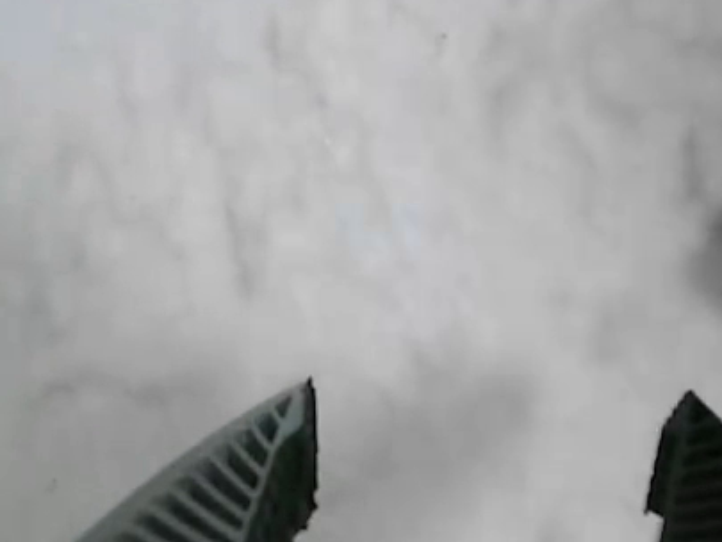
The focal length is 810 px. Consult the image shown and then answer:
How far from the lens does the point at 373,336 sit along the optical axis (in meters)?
0.15

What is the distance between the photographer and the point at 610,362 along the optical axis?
0.14 m

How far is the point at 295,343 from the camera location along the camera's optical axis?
15.3cm

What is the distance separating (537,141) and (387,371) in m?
0.05

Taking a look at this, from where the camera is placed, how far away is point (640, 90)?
14.5 centimetres

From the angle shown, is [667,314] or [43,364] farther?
[43,364]

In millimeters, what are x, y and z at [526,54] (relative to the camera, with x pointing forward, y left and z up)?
(149, -30, 40)

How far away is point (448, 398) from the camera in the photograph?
0.481 ft

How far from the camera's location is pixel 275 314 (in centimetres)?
15.4

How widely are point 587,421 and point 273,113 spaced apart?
8.2cm

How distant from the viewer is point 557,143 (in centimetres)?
14.7

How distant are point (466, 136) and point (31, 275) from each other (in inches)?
3.61

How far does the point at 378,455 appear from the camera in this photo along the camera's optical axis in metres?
0.15

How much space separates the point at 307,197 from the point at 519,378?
5.2cm

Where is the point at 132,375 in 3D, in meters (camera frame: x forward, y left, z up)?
(0.158, 0.045, -0.020)

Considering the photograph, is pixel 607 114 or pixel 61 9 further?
pixel 61 9

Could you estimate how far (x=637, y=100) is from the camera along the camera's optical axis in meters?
0.14

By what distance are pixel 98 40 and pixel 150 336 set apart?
62 mm

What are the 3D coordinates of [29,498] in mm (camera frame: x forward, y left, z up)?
(160, 65, -45)

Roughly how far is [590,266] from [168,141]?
0.09 meters
